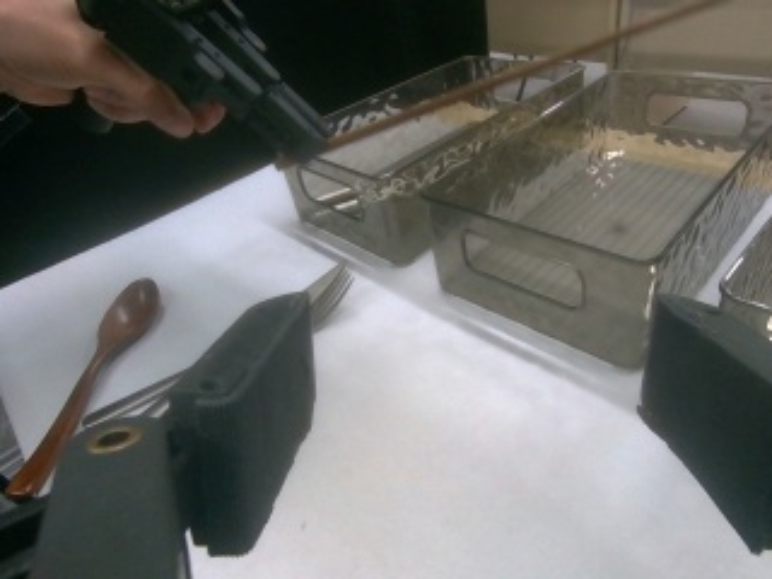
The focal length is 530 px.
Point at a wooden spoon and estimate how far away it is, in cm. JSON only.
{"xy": [131, 312], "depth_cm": 38.8}
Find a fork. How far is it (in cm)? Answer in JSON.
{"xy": [326, 290], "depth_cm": 38.6}
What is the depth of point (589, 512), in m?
0.235
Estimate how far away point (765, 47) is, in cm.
62.0
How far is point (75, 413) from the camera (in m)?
0.329
